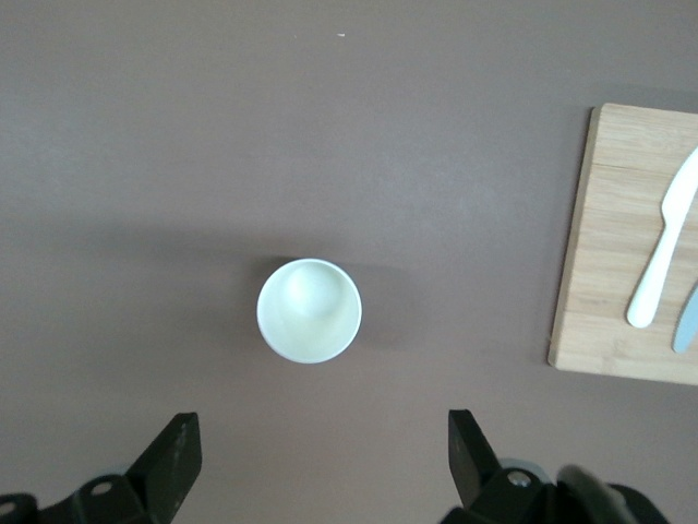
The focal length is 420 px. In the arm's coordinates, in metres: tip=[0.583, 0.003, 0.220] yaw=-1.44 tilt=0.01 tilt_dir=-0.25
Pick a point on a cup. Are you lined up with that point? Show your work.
Cup: at (309, 305)
Where the gripper would land: (335, 310)
Error right in the picture ≈ -0.024 m
Error up in the picture ≈ 0.003 m
Picture right, in the arm's axes = (cos(yaw), sin(yaw)) = (cos(-1.44), sin(-1.44)) = (0.130, -0.991)
Picture up, in the arm's axes = (-sin(yaw), cos(yaw)) = (0.991, 0.130)
Move = error right · picture right + error up · picture up = -0.024 · (0.130, -0.991) + 0.003 · (0.991, 0.130) = (0.000, 0.024) m
Goal = tip + move = (0.583, 0.003) + (0.000, 0.024) = (0.583, 0.027) m
Length of the move = √(0.000² + 0.024²) = 0.024 m
Lined up (within 0.02 m)? 0.024 ≥ 0.02, so no
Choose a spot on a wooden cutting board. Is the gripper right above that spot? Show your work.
Wooden cutting board: at (638, 146)
Where the gripper would land: (335, 310)
Error right in the picture ≈ 0.262 m
Error up in the picture ≈ 0.136 m
Picture right, in the arm's axes = (cos(yaw), sin(yaw)) = (cos(-1.44), sin(-1.44)) = (0.130, -0.991)
Picture up, in the arm's axes = (-sin(yaw), cos(yaw)) = (0.991, 0.130)
Move = error right · picture right + error up · picture up = 0.262 · (0.130, -0.991) + 0.136 · (0.991, 0.130) = (0.169, -0.242) m
Goal = tip + move = (0.583, 0.003) + (0.169, -0.242) = (0.752, -0.239) m
Length of the move = √(0.169² + (-0.242)²) = 0.295 m
Lined up (within 0.02 m)? 0.295 ≥ 0.02, so no
